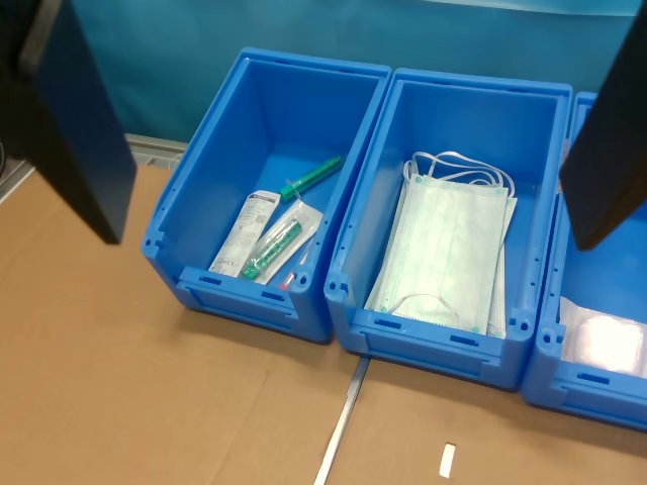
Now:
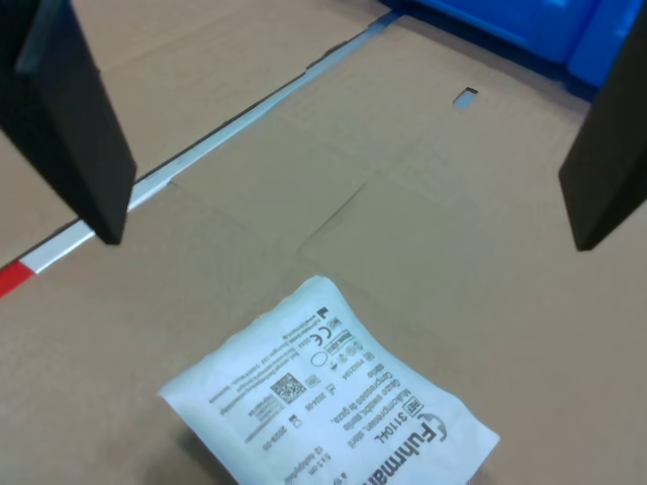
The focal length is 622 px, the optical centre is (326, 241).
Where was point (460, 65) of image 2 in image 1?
[432, 411]
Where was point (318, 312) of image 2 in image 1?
out of view
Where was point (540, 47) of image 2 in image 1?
[492, 381]
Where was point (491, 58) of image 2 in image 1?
[455, 386]
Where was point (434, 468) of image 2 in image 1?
out of view
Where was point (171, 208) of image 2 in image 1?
out of view
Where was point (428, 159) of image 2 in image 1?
out of view
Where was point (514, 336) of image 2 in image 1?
out of view
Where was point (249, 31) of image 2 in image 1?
[254, 458]
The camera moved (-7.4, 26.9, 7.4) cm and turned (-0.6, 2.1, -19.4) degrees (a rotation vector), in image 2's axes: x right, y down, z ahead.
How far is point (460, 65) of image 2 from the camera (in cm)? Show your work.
Match in image 1: (432, 411)
Lens distortion: small
Corrected for the turn = (432, 411) rotated by (0.6, -2.1, 19.4) degrees = (348, 425)
Disparity in y = 425 - 65 = 360 px
Pixels from centre = 425 - 241 = 184 px
Depth = (focal length * move down - pixels from centre * move ahead) / disparity = (622 * 26.9 - 184 * 7.4) / 360 = (16731.8 - 1361.6) / 360 = 15370.2 / 360 = 42.7 cm
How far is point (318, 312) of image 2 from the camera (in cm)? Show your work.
Match in image 1: out of view, so can't triangulate
Depth ~ 21.9 cm
